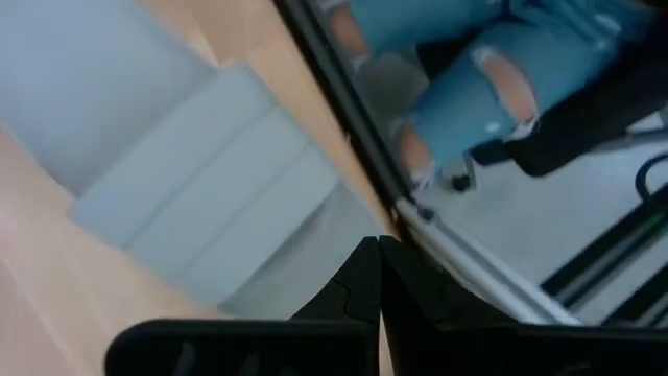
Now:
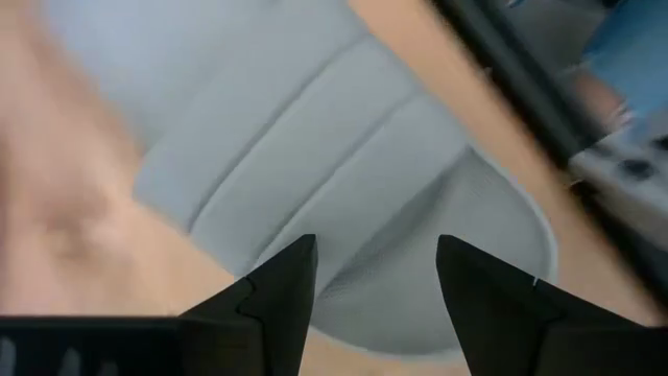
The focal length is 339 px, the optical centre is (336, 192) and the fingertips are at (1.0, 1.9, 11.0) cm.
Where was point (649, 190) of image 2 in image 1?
[432, 228]
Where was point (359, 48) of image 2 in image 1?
[270, 115]
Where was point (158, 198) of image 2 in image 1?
[94, 227]
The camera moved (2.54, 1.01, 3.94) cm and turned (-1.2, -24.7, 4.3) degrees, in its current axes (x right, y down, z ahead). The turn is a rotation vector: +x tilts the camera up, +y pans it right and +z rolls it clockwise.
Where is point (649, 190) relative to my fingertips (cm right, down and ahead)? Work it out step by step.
In image 1: (432, 228)
Lens distortion: small
With the camera's turn undone = (432, 228) rotated by (1.2, 24.7, -4.3) degrees = (628, 214)
Shift in y = 214 - 190 = 24 px
Pixels from centre = 214 - 192 = 22 px
Depth = (focal length × move down - pixels from centre × move ahead) / shift = (339 × 1.01 - 22 × 3.94) / 24 = (342.39 - 86.68) / 24 = 255.71 / 24 = 10.7 cm
Right of the camera = (x - centre x) × depth / focal length = (649 - 336) × 10.7 / 339 = 9.9 cm
Down from the camera = (y - centre y) × depth / focal length = (190 - 192) × 10.7 / 339 = -0.1 cm
From the fingertips = (right, down, depth) - fingertips = (9.9, -0.1, 10.7) - (1.0, 1.9, 11.0) = (8.9, -2.0, -0.3) cm
Between the fingers? no
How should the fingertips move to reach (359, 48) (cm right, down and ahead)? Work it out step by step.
In image 1: (270, 115)
Lens distortion: small
With the camera's turn undone = (270, 115) rotated by (1.2, 24.7, -4.3) degrees = (412, 107)
Shift in y = 107 - 48 = 59 px
Pixels from centre = 107 - 192 = -85 px
Depth = (focal length × move down - pixels from centre × move ahead) / shift = (339 × 1.01 - (-85) × 3.94) / 59 = (342.39 - (-334.9)) / 59 = 677.29 / 59 = 11.5 cm
Right of the camera = (x - centre x) × depth / focal length = (359 - 336) × 11.5 / 339 = 0.8 cm
Down from the camera = (y - centre y) × depth / focal length = (48 - 192) × 11.5 / 339 = -4.9 cm
From the fingertips = (right, down, depth) - fingertips = (0.8, -4.9, 11.5) - (1.0, 1.9, 11.0) = (-0.2, -6.8, 0.5) cm
Between the fingers? no
